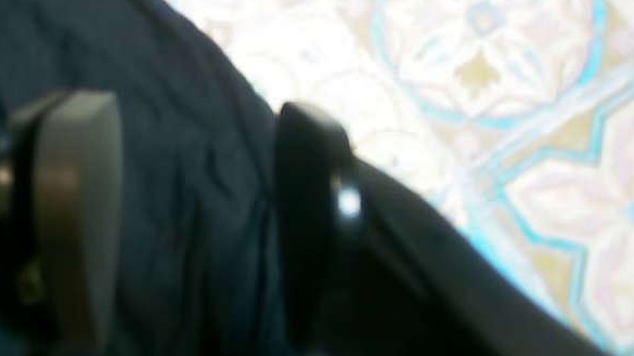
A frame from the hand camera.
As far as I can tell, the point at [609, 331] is nine inches from the camera.
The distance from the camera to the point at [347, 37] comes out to ten inches.
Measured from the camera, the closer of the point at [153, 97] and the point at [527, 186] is the point at [153, 97].
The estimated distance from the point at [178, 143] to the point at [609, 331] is six inches.
